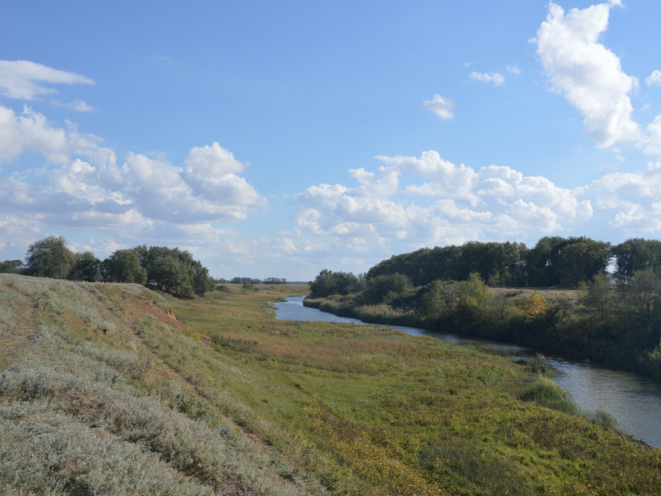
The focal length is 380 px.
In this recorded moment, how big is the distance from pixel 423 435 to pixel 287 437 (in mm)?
6684

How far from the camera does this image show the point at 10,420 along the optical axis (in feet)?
23.5

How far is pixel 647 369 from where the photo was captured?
3200 centimetres

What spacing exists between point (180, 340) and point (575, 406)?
2293 centimetres

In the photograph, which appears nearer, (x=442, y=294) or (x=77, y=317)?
(x=77, y=317)

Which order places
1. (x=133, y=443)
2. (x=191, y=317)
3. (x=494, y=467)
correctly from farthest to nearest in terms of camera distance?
(x=191, y=317)
(x=494, y=467)
(x=133, y=443)

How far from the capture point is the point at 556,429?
17.0 m

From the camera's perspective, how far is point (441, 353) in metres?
37.6

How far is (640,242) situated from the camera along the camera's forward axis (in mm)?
76840

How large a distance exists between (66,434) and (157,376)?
7.10 meters

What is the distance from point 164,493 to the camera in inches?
248

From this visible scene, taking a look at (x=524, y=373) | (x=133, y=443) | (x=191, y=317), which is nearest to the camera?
(x=133, y=443)

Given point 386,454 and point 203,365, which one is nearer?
point 386,454

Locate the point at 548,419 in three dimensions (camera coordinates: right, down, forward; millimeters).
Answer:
(10453, 8258, 18141)

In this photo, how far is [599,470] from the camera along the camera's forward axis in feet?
43.9

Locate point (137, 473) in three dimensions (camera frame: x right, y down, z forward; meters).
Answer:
(-3.19, 3.74, 6.44)

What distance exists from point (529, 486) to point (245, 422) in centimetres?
934

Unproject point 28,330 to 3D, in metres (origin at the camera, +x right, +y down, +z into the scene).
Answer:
(-10.02, 2.77, 13.05)

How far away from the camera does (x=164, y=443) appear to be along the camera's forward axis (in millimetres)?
8185

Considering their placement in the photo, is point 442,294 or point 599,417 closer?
point 599,417

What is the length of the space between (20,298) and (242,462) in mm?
13410

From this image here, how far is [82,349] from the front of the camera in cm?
1270

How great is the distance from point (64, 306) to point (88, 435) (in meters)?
12.5
